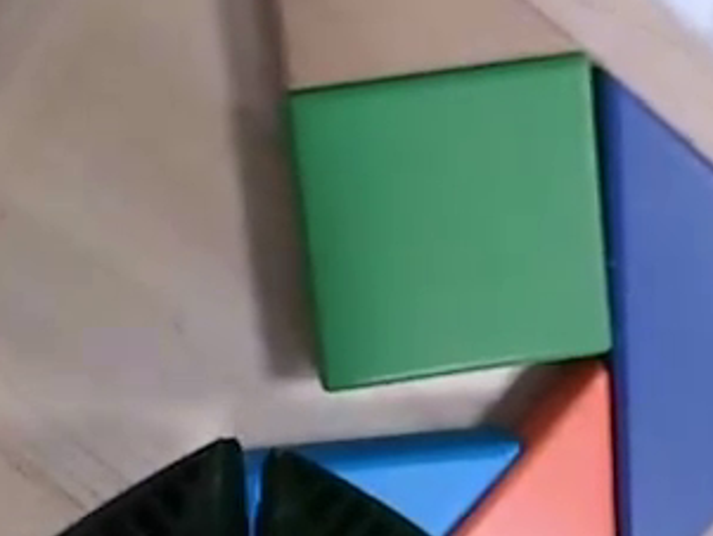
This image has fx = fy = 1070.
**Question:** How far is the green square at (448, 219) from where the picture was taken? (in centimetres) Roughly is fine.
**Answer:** 12 centimetres.

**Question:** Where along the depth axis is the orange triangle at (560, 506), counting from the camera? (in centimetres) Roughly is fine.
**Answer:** 13 centimetres.

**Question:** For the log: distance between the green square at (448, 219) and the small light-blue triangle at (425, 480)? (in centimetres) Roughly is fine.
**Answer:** 3 centimetres.

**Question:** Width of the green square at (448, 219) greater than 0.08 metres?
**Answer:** No.

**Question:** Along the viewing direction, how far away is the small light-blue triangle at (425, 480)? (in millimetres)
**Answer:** 129 millimetres.

